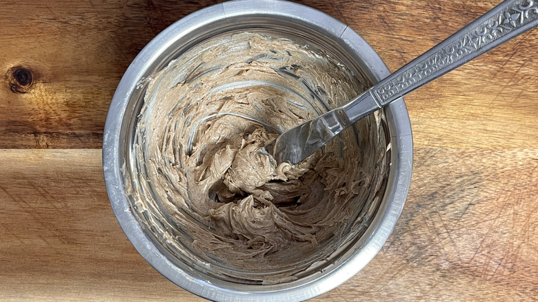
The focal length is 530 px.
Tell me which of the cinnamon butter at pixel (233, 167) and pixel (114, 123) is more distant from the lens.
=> The cinnamon butter at pixel (233, 167)
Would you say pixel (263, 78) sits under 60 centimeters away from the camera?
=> Yes
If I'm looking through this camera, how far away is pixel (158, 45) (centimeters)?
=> 21.7 centimeters
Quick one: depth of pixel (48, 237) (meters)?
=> 0.270 meters
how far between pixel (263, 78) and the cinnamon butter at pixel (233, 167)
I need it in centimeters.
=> 4.8 centimeters
